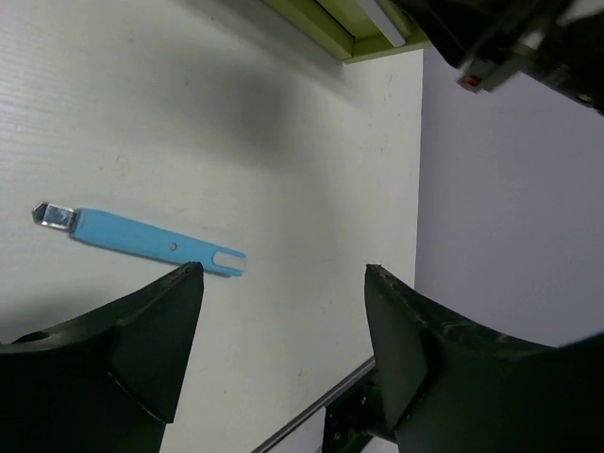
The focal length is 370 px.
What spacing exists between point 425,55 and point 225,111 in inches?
23.03

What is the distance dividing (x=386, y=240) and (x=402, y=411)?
0.482m

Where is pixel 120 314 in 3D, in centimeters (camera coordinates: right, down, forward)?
(-4.3, 2.1, 9.0)

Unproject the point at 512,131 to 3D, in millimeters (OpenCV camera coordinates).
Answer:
(377, -170, 634)

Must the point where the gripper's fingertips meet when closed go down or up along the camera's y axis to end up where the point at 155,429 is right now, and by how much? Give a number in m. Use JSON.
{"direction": "down", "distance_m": 0.038}

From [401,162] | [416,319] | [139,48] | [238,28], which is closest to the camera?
[416,319]

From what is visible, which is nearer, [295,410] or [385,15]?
[385,15]

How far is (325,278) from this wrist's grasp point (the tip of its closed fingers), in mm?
263

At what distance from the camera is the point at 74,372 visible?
0.210 feet

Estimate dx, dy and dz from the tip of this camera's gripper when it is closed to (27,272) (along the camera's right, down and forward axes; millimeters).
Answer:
(-118, 3, 20)

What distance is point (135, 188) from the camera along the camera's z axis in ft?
0.699

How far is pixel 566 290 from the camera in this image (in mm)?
606

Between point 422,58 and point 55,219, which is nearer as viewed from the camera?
point 55,219

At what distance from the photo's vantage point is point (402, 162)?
0.604 meters

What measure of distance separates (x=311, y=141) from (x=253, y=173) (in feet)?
0.319

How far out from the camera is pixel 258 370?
318 millimetres

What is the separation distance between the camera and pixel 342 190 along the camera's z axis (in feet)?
1.412

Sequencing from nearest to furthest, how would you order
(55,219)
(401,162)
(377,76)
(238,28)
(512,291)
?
(55,219) → (238,28) → (377,76) → (401,162) → (512,291)

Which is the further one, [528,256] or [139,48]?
[528,256]

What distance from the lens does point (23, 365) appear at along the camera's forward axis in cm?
5.2

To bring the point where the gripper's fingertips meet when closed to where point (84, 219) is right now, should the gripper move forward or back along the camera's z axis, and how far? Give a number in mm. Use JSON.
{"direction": "forward", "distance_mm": 35}

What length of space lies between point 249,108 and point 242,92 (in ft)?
0.043

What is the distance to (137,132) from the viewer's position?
212 mm

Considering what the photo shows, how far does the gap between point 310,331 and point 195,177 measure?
0.703 feet

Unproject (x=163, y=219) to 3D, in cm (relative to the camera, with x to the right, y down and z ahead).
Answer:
(-8.2, -0.7, 23.0)

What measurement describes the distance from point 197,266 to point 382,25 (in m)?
0.291

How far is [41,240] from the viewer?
17.4cm
